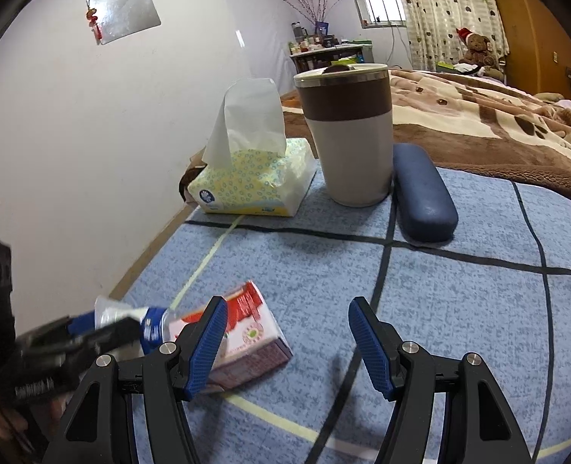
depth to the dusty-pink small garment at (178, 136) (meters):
not in frame
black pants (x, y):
can't see any black pants
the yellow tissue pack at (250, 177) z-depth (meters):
0.24
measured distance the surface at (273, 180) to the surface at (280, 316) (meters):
0.13
